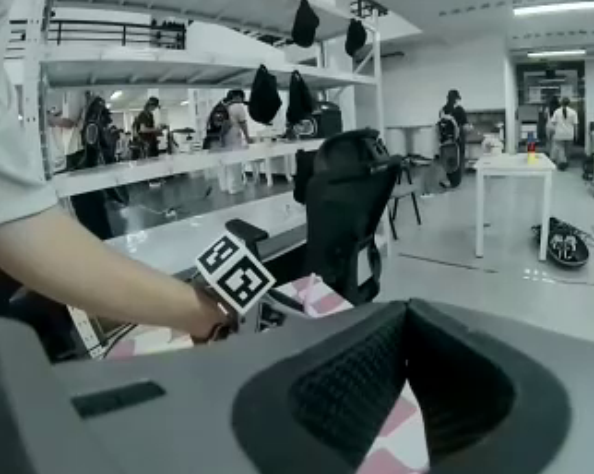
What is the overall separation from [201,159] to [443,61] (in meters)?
4.414

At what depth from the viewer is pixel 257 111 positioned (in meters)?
1.263

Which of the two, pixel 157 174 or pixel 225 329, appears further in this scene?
pixel 157 174

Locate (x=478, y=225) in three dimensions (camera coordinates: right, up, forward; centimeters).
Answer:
(130.8, 2.8, 176.8)

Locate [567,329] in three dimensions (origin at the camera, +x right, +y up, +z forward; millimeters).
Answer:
(1279, -580, 989)

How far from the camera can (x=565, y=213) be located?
78.74 inches

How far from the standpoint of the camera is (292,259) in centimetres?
174.2

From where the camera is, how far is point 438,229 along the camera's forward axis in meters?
2.507

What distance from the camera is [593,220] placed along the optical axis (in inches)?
66.89

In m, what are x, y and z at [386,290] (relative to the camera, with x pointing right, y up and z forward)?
(0.582, -0.382, 1.870)

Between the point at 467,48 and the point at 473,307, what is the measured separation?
4223 mm

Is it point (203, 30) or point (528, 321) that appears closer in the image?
point (528, 321)

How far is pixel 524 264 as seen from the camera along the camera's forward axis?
157.9 cm

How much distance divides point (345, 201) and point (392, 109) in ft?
14.050

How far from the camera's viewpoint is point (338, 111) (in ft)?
5.978

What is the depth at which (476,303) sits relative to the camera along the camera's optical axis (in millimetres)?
1444

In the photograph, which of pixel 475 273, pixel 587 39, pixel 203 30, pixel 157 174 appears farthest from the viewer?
pixel 203 30

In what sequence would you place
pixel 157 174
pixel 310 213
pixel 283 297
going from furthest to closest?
pixel 157 174 → pixel 310 213 → pixel 283 297

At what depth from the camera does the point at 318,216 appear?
948 mm

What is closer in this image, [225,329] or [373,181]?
[225,329]

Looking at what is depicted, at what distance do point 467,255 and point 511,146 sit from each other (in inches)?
116.43

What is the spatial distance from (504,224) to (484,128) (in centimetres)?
238.0

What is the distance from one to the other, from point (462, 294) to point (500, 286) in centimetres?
27.0
